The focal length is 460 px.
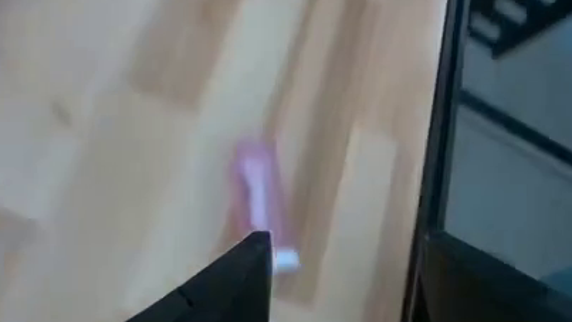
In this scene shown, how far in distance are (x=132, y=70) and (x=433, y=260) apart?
18.5 centimetres

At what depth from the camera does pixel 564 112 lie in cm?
176.1

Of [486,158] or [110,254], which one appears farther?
[486,158]

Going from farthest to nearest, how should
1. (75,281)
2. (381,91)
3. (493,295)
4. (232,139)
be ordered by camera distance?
(381,91) > (232,139) > (75,281) > (493,295)

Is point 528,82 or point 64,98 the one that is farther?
point 528,82

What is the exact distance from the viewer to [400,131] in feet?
0.95

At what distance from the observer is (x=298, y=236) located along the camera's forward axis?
0.24 metres

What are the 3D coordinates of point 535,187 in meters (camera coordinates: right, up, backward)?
(0.869, -0.094, -1.557)

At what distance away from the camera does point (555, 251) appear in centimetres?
150.2

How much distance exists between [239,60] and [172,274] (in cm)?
12.0

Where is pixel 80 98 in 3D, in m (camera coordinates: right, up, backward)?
(-0.095, 0.029, -0.217)

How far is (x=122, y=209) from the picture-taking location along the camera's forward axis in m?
0.21

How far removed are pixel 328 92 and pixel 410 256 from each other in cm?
10.8

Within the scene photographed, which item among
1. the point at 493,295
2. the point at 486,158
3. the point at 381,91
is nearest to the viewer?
the point at 493,295

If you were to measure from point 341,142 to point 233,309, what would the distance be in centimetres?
20.5

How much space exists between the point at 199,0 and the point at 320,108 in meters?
0.09

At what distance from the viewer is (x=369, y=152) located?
0.901 ft

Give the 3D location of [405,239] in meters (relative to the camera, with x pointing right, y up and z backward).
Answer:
(0.070, -0.046, -0.267)

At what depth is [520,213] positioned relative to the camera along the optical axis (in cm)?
148.4

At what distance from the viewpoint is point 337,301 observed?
0.780 ft

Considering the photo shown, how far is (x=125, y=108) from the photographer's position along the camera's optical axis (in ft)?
0.74

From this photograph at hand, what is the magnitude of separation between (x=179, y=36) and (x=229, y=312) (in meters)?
0.21

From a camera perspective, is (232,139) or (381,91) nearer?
(232,139)
